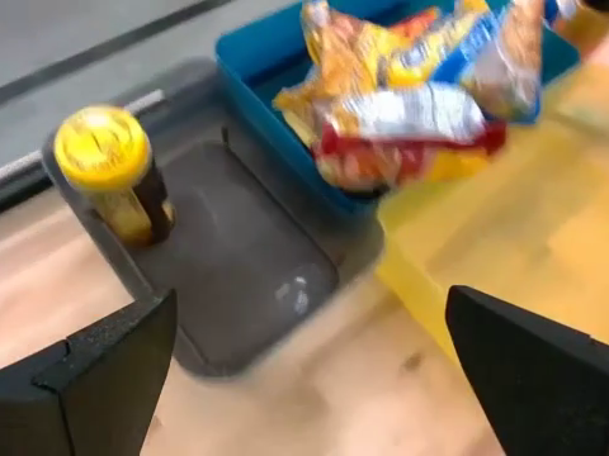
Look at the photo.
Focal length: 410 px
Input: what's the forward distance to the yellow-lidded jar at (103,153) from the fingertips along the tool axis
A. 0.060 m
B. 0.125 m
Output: B.
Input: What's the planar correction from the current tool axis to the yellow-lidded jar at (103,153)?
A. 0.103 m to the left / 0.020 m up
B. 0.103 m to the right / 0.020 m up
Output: A.
